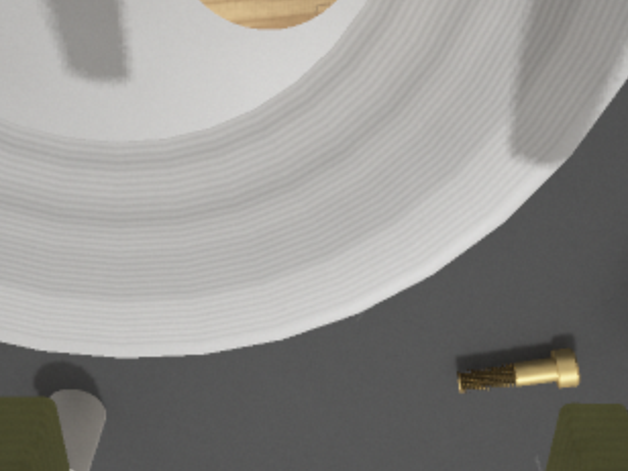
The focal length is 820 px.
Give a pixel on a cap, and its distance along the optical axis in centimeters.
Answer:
[78,435], 20.3 centimeters

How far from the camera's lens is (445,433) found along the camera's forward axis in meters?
0.220

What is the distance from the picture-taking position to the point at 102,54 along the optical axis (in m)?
0.161

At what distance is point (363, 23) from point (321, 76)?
0.013 metres

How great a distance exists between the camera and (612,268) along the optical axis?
191 millimetres

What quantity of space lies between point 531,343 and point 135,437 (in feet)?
0.356

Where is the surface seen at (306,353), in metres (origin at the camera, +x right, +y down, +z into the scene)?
(-0.002, 0.030, 0.206)

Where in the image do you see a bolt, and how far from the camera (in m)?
(525, 374), 0.199 m

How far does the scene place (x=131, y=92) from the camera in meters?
0.166

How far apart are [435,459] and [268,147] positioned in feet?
0.352

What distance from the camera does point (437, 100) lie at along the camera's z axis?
0.157 m

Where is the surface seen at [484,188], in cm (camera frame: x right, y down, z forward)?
(3.3, -0.9, 15.8)

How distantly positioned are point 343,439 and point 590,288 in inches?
3.02

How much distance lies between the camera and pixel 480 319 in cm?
20.0

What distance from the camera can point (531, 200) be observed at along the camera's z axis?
182 millimetres

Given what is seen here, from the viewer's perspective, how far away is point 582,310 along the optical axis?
19.8 cm
